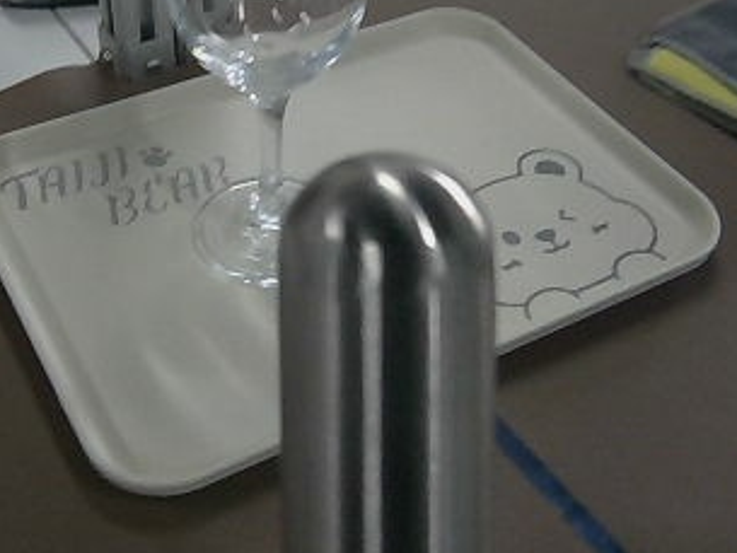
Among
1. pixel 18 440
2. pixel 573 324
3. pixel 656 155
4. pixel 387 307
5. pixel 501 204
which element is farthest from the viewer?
pixel 656 155

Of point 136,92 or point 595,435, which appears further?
point 136,92

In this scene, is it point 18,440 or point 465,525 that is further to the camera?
point 18,440

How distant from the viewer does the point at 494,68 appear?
616mm

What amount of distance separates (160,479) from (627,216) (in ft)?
0.839

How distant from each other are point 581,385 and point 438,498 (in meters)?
0.384

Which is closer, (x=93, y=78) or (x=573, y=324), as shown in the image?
(x=573, y=324)

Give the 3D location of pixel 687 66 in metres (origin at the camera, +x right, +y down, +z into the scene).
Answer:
(0.173, -0.114, 0.614)

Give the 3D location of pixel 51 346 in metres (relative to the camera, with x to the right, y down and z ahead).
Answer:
(-0.131, 0.029, 0.463)

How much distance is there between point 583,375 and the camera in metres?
0.476

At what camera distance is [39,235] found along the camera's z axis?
1.672 feet

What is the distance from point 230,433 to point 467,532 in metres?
0.350

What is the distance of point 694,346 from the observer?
491mm

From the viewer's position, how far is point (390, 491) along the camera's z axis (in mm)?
97

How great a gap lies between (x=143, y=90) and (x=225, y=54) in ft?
0.603

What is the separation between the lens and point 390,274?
9.6cm

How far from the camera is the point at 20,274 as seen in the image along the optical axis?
49.1 cm

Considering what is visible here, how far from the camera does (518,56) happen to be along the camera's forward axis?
61.7cm

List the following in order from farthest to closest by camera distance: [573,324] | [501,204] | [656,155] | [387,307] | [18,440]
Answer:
[656,155] → [501,204] → [573,324] → [18,440] → [387,307]

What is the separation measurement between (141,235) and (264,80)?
0.122 meters

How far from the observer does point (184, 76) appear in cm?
59.6

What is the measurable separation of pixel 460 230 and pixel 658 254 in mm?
443

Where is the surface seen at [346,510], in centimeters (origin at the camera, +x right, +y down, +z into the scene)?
(-0.2, 2.0, 9.9)
